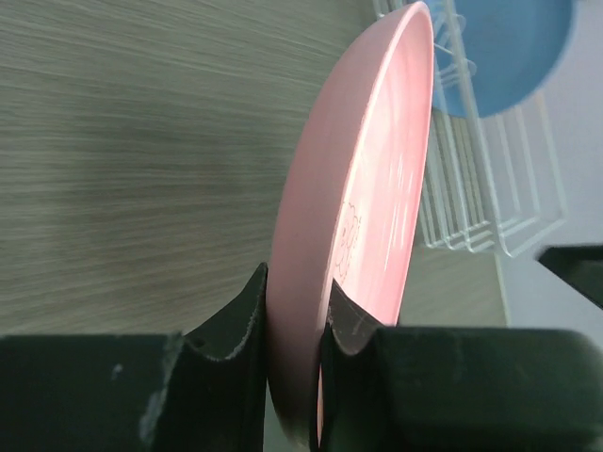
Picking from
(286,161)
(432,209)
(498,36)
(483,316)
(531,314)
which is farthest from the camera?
(531,314)

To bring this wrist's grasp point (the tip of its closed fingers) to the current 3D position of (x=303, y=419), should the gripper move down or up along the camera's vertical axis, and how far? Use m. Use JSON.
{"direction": "down", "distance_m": 0.032}

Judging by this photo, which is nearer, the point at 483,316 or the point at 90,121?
the point at 90,121

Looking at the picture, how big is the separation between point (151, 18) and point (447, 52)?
342 mm

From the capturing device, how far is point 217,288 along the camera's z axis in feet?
0.933

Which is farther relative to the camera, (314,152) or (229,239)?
(229,239)

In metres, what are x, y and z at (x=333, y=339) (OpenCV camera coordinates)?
(0.006, 0.023, 0.078)

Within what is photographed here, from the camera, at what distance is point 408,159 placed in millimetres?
241

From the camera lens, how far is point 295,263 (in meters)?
0.092

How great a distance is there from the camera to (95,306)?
0.742 feet

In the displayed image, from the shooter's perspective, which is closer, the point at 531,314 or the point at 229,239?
the point at 229,239

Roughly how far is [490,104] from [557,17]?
0.106m

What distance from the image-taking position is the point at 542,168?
69.9 centimetres

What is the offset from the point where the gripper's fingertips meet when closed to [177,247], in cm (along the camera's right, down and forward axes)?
(-8.7, -0.4, 11.8)

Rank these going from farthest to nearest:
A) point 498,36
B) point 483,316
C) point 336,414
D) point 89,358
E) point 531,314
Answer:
point 531,314 > point 483,316 > point 498,36 > point 336,414 > point 89,358

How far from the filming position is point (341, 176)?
8.6 cm

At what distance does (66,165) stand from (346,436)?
0.236m

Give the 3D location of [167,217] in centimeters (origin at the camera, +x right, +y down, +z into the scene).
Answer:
(-9.7, -0.7, 26.5)

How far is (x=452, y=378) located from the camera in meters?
0.032

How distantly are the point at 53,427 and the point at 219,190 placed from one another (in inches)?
10.89

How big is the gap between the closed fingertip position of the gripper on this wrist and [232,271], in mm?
156

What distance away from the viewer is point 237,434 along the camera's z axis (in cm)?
6.5

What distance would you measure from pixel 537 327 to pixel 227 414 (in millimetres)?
844

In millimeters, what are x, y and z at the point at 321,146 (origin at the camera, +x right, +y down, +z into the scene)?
(5, -20, 92)

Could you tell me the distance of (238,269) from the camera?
300 millimetres

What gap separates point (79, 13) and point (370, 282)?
26.2 cm

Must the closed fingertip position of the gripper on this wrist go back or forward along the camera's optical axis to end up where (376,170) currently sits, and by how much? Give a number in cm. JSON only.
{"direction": "forward", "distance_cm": 7.9}
